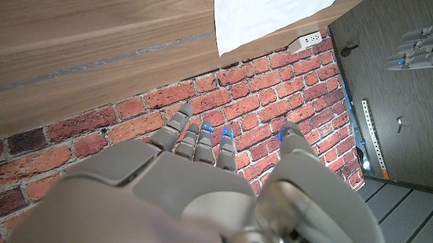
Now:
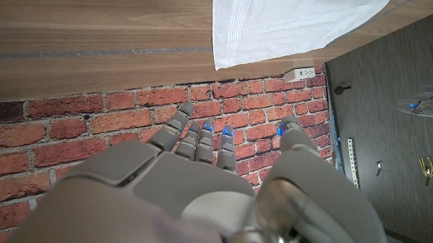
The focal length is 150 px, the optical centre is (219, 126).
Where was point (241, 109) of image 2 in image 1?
[250, 92]
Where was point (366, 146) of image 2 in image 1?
[383, 104]
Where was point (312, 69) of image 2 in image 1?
[318, 34]
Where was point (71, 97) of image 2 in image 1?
[84, 114]
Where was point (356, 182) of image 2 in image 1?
[376, 143]
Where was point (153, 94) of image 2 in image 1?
[161, 94]
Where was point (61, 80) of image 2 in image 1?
[71, 99]
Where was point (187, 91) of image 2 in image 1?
[193, 85]
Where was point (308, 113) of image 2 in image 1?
[319, 81]
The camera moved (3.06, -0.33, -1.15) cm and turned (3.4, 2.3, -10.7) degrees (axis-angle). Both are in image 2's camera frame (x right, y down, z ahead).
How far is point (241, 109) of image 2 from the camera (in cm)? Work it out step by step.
Match in image 1: (250, 92)
Lens distortion: small
With the camera's turn undone = (250, 92) rotated by (-3.4, -2.3, 10.7) degrees = (248, 107)
Disparity in x = 248 − 241 = 7 px, too small to triangulate
Depth ≈ 73.0 cm
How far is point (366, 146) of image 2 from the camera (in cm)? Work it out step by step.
Match in image 1: (383, 104)
Lens distortion: small
With the camera's turn undone = (383, 104) rotated by (-3.4, -2.3, 10.7) degrees = (371, 143)
Disparity in x = 371 − 366 = 5 px, too small to triangulate
Depth ≈ 161.5 cm
